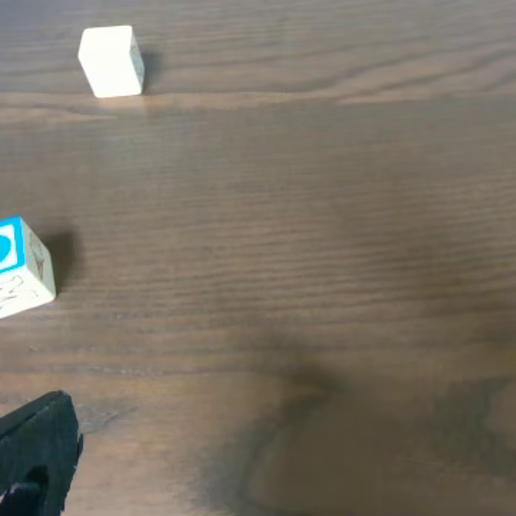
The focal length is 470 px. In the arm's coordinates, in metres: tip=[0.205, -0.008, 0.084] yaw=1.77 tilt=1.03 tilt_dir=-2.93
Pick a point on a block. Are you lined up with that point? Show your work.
Block: pixel (0, 255)
Going straight down, the gripper lands at: (301, 493)
Offset right in the image ~ -0.128 m
Offset up in the image ~ 0.085 m
Image right, in the arm's axes = (cos(yaw), sin(yaw)) = (cos(1.77), sin(1.77)) = (-0.198, 0.980)
Image up, in the arm's axes = (-sin(yaw), cos(yaw)) = (-0.980, -0.198)
Move = offset right * image right + offset up * image up = -0.128 * (-0.198, 0.980) + 0.085 * (-0.980, -0.198) = (-0.058, -0.142) m
Target = tip + move = (0.205, -0.008) + (-0.058, -0.142) = (0.147, -0.150) m
Distance to move = sqrt((-0.058)**2 + (-0.142)**2) = 0.153 m
Lined up (within 0.02 m)? 0.153 >= 0.02, so no
